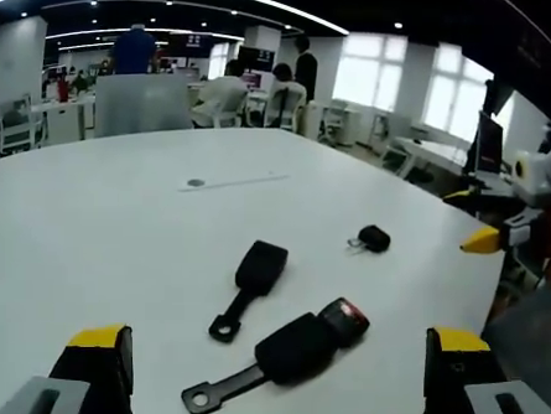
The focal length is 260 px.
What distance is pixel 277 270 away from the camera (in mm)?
318

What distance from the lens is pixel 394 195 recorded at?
2.309 feet

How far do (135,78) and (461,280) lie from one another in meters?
1.314

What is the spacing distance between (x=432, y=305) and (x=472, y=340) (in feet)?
0.993

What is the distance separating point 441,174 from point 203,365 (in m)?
2.642

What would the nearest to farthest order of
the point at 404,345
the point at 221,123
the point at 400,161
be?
the point at 404,345 < the point at 400,161 < the point at 221,123

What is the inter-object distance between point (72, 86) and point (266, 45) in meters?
4.735

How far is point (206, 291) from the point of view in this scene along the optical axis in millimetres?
301

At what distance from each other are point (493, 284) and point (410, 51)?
4571 mm

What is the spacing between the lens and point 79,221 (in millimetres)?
370

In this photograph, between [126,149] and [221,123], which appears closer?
[126,149]

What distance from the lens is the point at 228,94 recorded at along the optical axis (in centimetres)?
252.8

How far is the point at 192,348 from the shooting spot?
226 millimetres

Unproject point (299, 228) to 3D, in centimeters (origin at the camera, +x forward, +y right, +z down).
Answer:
(46.6, 4.2, 3.9)

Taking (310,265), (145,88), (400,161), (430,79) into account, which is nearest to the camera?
(310,265)

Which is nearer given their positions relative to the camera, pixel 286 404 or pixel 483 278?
pixel 286 404

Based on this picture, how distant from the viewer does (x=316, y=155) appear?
93.5 centimetres

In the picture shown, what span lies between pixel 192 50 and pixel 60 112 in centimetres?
197.1

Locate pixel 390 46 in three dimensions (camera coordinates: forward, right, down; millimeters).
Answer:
(3731, 2065, -2871)

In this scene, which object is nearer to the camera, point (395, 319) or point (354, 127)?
point (395, 319)

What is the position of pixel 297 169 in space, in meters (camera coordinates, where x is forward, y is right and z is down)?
(0.759, 0.065, -0.110)

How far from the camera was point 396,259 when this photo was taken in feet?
1.360

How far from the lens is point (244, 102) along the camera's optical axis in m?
2.853
